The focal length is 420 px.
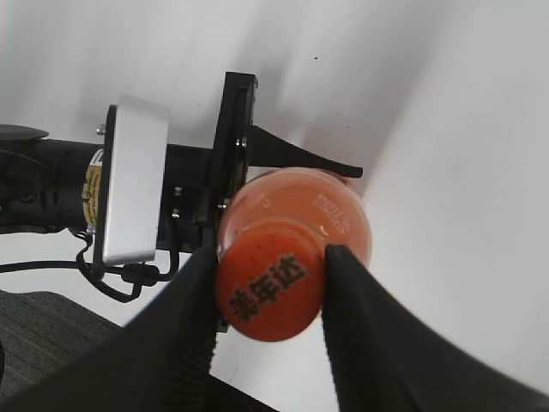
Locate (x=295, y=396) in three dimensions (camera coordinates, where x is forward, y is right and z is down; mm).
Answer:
(360, 16, 176)

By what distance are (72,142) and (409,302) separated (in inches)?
10.69

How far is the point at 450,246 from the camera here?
1.073ft

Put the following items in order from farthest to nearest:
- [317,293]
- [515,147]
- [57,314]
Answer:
[57,314]
[515,147]
[317,293]

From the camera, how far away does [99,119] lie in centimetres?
37.4

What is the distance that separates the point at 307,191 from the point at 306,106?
0.646 feet

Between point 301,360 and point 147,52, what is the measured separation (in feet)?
0.955

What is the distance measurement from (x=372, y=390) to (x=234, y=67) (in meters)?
0.311

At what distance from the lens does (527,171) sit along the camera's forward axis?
31.2 cm

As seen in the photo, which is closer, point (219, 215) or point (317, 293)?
point (317, 293)

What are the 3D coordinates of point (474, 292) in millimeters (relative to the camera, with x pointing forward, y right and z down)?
(326, 152, 79)

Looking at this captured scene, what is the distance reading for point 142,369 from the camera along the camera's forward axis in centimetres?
6.6

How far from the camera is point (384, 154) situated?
332 mm

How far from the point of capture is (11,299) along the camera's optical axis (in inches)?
47.84

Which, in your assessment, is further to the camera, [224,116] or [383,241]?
[383,241]

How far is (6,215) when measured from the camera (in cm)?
25.5

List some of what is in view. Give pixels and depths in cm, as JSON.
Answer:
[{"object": "cap", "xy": [270, 292], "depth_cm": 11.0}]

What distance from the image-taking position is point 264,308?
4.33 inches
